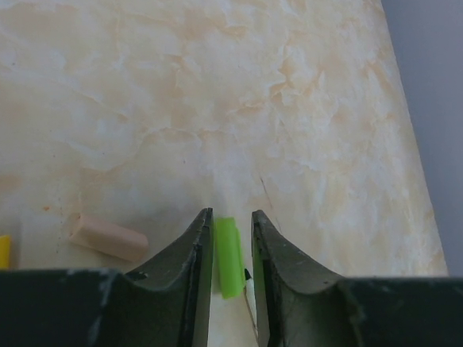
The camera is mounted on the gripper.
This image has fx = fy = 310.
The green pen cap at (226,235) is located 0.023 metres from the end effector's fingertips.
